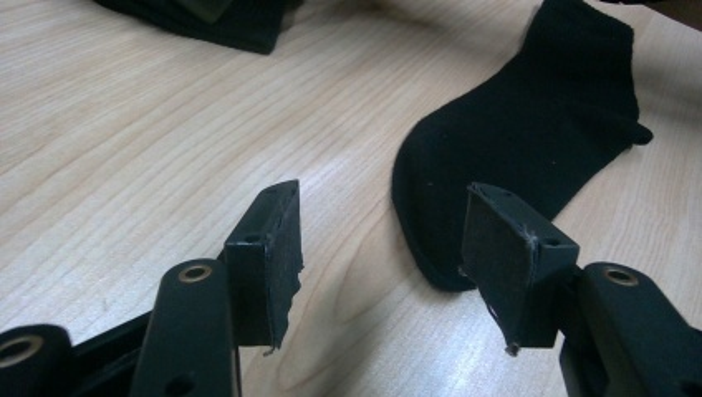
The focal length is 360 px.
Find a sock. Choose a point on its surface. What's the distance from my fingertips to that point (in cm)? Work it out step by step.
Where the fingertips would meet: at (381, 222), depth ≈ 11.4 cm
Sock: at (525, 136), depth ≈ 19.4 cm
Ahead = object depth - fingertip depth = 19.4 - 11.4 = 8.0 cm
Right of the fingertips ≈ 8.5 cm
Down from the fingertips ≈ -4.1 cm
Straight-line distance = √(ahead² + right² + down²) = √(8.0² + 8.5² + (-4.1)²) = 12.4 cm
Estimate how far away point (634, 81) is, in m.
0.249
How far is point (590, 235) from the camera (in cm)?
16.8
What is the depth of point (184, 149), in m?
0.153
